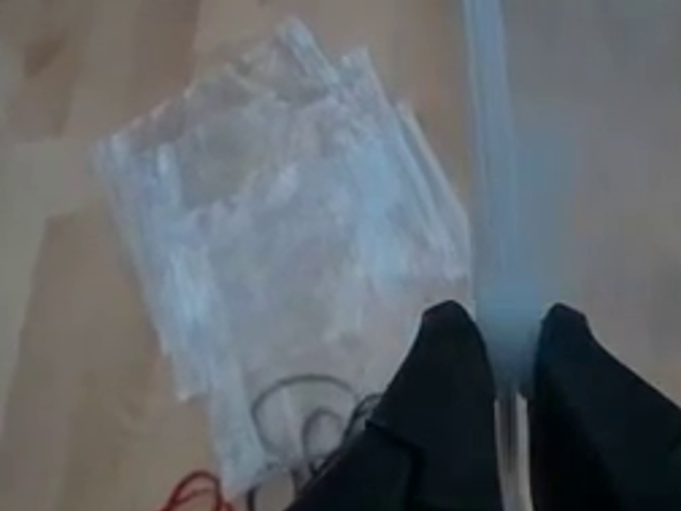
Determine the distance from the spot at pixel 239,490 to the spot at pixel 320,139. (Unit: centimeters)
18.8 centimeters or so.
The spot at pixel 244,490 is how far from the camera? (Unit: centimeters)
Its depth is about 41.1 centimeters.
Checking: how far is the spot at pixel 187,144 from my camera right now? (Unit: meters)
Somewhere near 0.515 meters.
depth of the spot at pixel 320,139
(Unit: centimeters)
Close to 48.1 centimeters.
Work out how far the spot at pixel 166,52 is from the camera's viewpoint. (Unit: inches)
The camera is 22.0 inches from the spot at pixel 166,52.
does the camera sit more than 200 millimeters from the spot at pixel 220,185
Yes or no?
yes
